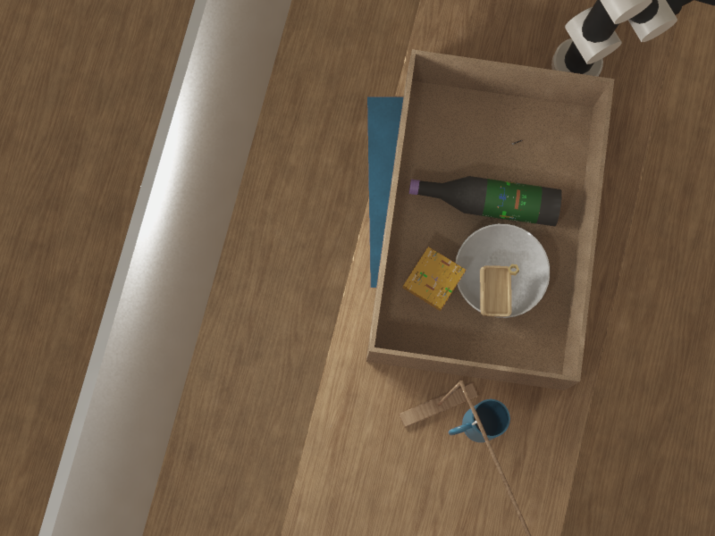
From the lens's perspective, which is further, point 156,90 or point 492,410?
point 156,90

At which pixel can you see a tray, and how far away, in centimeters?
(495, 291), 279.5 centimeters

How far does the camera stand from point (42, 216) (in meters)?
3.718

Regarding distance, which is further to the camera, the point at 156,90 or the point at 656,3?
the point at 156,90

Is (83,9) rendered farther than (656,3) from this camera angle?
Yes

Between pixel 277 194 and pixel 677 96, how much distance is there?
1112 millimetres

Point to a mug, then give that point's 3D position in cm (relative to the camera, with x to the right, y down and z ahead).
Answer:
(489, 418), at (23.8, 27.2, 256.2)

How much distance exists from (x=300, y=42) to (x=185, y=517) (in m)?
1.294

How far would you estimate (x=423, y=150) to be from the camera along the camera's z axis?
2.911 m

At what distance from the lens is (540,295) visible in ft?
9.232

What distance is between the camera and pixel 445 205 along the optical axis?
289.1 centimetres

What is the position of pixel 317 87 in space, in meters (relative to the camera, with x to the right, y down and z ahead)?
(-0.107, -0.485, 3.806)

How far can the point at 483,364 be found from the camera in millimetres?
2666

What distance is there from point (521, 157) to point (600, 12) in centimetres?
39.8

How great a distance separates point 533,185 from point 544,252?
0.139 m

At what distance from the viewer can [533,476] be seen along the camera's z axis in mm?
2800

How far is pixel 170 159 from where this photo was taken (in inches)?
100.33

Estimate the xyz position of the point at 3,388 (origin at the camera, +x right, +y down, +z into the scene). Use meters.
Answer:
(-0.907, 0.308, 3.634)

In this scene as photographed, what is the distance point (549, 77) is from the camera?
279.6 centimetres
